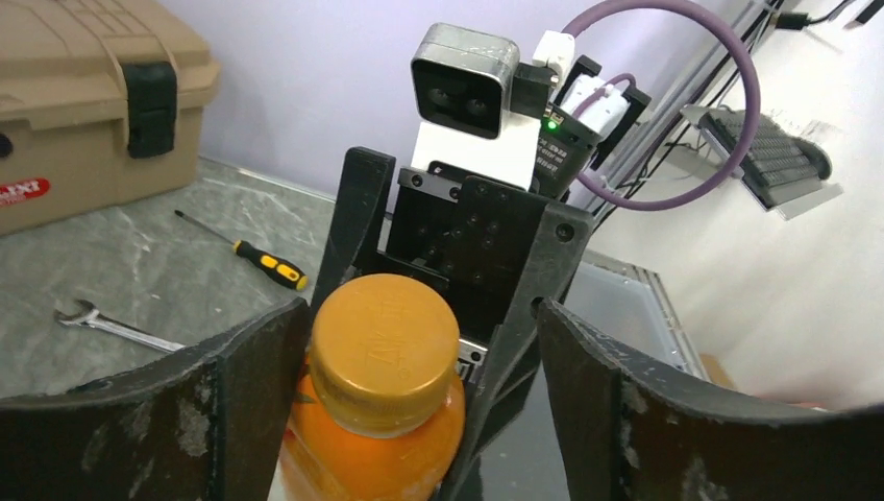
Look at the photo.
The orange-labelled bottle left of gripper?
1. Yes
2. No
1. Yes

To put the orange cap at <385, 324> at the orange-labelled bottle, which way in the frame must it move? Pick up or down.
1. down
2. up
1. down

